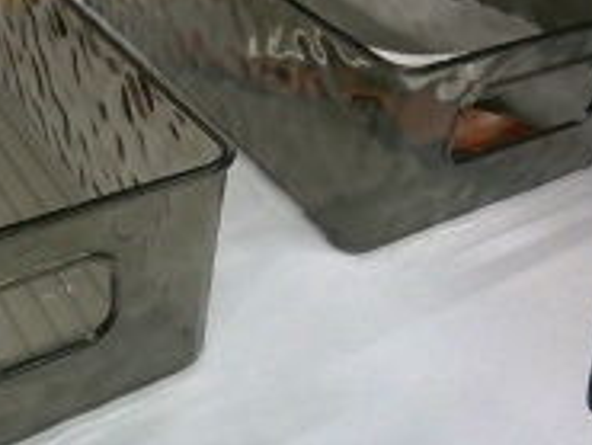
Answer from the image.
Identify whichever of the spot at 264,46 and the spot at 174,222 lies farther from the camera. Use a full sentence.
Between the spot at 264,46 and the spot at 174,222, the more distant from the lens is the spot at 264,46.
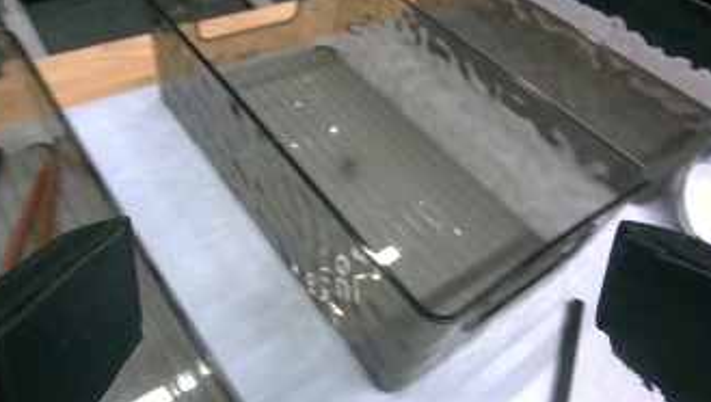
Identify whichever of the spot at 310,362 and the spot at 320,46 lies farther from the camera. Use a full sentence.
Between the spot at 310,362 and the spot at 320,46, the more distant from the lens is the spot at 320,46.
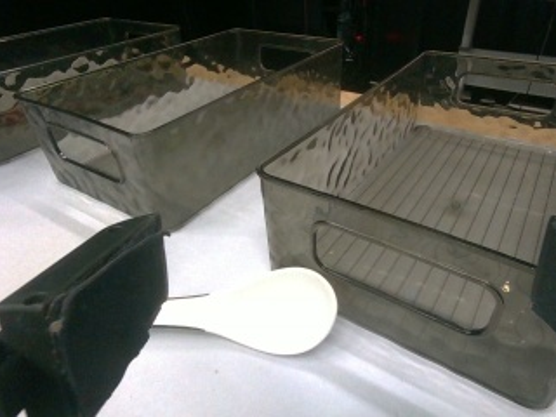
Identify whichever of the spot at 106,240 and the spot at 285,150 lies farther from the camera. Use a full sentence.
Between the spot at 106,240 and the spot at 285,150, the more distant from the lens is the spot at 285,150.
